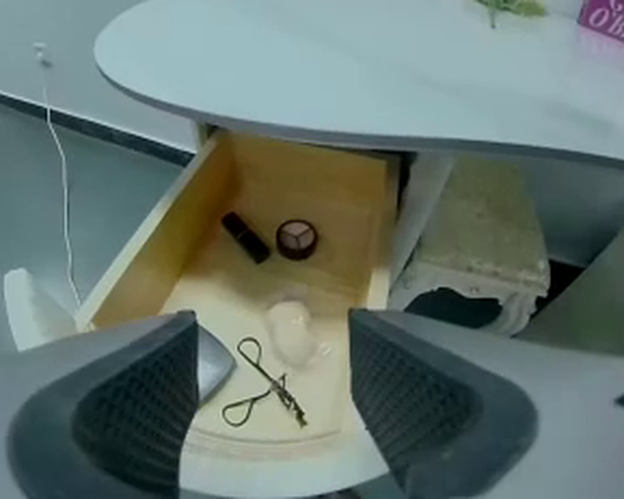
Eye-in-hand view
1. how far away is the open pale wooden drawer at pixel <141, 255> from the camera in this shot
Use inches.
Estimated at 11 inches.
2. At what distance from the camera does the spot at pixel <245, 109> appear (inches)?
That's 7 inches.
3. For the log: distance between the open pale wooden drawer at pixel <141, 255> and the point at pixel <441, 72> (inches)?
Close to 12 inches.
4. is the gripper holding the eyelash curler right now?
No, it isn't
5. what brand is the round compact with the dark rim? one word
Unknown
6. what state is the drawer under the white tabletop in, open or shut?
Open
